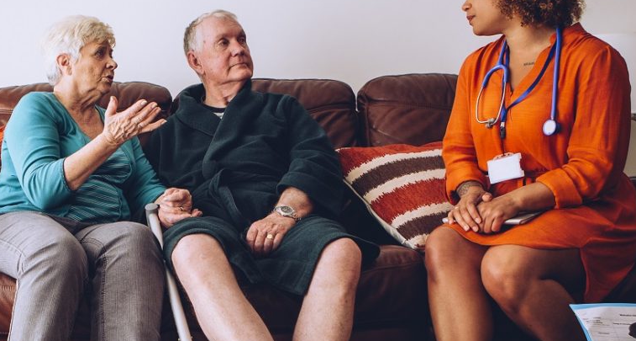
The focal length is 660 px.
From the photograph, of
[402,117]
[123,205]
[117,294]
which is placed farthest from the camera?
[402,117]

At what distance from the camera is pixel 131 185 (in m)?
2.07

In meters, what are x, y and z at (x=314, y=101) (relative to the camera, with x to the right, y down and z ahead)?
(-0.01, -0.26, 2.48)

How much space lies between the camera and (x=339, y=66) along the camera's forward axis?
113 inches

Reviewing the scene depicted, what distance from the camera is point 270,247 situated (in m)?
1.76

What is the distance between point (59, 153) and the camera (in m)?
1.81

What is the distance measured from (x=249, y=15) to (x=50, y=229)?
1476mm

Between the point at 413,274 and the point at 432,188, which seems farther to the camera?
the point at 432,188

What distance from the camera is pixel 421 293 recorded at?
5.80ft

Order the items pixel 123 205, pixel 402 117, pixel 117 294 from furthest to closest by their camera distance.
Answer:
pixel 402 117 → pixel 123 205 → pixel 117 294

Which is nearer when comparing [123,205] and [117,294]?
[117,294]

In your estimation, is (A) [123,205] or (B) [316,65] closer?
(A) [123,205]

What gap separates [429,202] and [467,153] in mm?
210

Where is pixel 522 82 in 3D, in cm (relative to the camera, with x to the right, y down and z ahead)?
(55, -24, 178)

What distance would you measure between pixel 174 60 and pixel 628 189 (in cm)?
180

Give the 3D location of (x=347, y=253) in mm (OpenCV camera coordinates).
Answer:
(71, 201, 1615)

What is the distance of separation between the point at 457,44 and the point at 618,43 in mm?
653

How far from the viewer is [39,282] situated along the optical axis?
4.79ft

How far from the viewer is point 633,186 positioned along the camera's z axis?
5.84 feet

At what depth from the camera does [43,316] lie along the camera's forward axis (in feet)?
4.67

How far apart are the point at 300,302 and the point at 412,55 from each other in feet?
5.09

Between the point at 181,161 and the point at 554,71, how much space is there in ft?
3.75

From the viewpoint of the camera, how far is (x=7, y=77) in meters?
2.68
